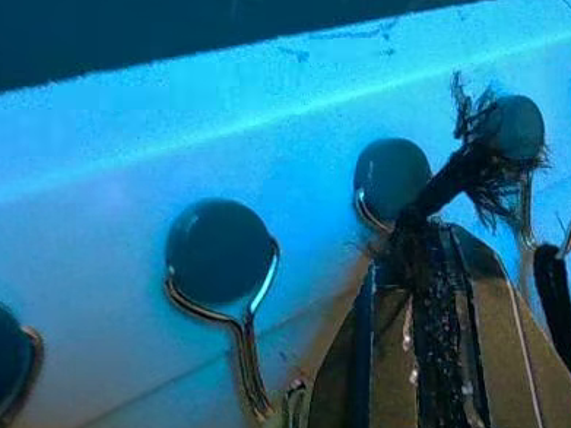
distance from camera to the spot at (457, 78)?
Around 13.4 cm
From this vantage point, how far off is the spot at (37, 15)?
Around 9.4 cm
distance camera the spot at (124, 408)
Around 10.2 cm
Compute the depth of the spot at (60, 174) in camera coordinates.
Around 9.6 cm
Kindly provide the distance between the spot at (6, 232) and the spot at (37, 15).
Around 3.3 cm
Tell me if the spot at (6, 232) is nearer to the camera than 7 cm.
No
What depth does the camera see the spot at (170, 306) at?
Around 10.4 cm
